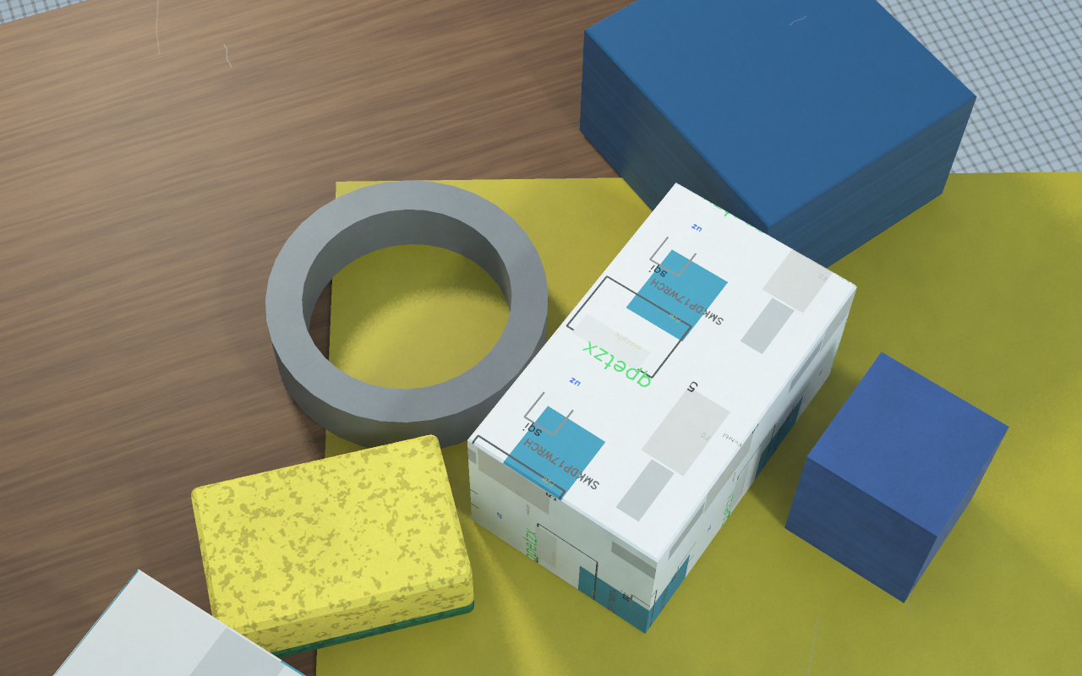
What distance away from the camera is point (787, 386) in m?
0.594

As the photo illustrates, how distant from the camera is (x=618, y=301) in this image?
60.4cm

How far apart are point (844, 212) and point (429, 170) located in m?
0.165

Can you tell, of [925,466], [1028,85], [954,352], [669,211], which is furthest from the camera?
[1028,85]

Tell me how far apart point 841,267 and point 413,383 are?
0.170 metres

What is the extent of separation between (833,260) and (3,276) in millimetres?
316

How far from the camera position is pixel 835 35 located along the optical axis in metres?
0.662

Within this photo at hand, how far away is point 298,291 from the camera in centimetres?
65.2

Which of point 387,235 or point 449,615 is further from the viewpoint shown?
point 387,235

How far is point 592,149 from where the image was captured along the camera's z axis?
71.6 centimetres

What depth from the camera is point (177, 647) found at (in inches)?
20.84

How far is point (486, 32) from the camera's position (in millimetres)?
745

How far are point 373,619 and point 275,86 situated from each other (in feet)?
0.792

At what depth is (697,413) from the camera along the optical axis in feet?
1.913

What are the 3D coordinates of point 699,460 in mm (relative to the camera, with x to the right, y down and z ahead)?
(51, 39, 575)

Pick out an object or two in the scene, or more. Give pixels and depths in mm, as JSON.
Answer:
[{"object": "sponge", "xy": [335, 547], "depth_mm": 594}]

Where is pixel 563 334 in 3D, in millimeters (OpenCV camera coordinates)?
(7, -1, 597)

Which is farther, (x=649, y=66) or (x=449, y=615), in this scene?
(x=649, y=66)
